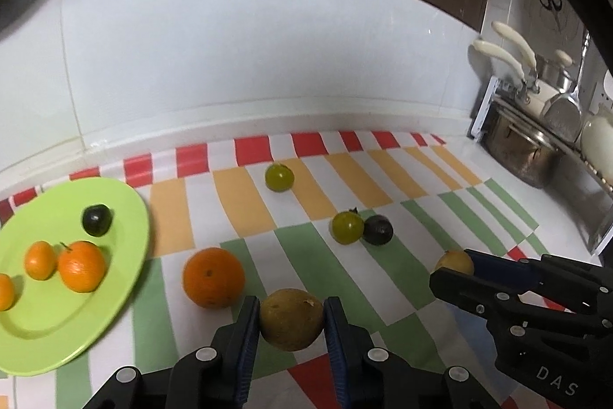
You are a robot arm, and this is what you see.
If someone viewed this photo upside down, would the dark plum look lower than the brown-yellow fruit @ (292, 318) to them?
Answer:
yes
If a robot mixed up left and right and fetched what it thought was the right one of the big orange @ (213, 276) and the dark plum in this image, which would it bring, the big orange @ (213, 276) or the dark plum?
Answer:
the dark plum
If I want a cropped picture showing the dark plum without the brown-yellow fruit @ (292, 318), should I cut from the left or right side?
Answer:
right
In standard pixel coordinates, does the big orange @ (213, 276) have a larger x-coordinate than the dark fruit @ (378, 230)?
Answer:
no
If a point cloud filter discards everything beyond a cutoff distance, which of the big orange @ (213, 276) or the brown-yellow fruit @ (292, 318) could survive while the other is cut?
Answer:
the brown-yellow fruit
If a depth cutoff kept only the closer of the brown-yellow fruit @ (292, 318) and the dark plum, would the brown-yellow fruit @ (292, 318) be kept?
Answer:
yes
